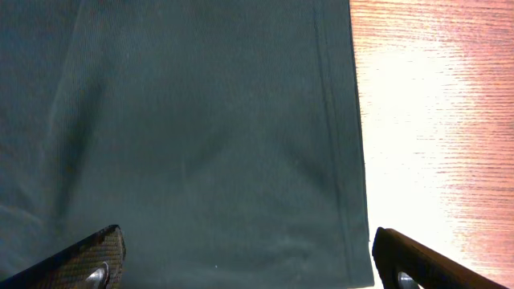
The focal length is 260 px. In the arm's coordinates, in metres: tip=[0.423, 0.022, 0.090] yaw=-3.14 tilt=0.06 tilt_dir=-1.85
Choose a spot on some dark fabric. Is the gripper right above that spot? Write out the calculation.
Dark fabric: pixel (181, 124)
Going straight down, the gripper lands at: (252, 141)
Offset right in the picture ≈ -0.051 m
Offset up in the picture ≈ 0.012 m
Picture right, in the arm's axes = (cos(yaw), sin(yaw)) = (cos(-3.14), sin(-3.14)) = (-1.000, -0.002)
Picture up, in the arm's axes = (-sin(yaw), cos(yaw)) = (0.002, -1.000)
Move = offset right * picture right + offset up * picture up = -0.051 * (-1.000, -0.002) + 0.012 * (0.002, -1.000) = (0.051, -0.012) m
Target = tip + move = (0.423, 0.022) + (0.051, -0.012) = (0.474, 0.010) m
Distance to move = sqrt(0.051^2 + (-0.012)^2) = 0.052 m
Lined up (within 0.02 m)? 0.052 >= 0.02, so no
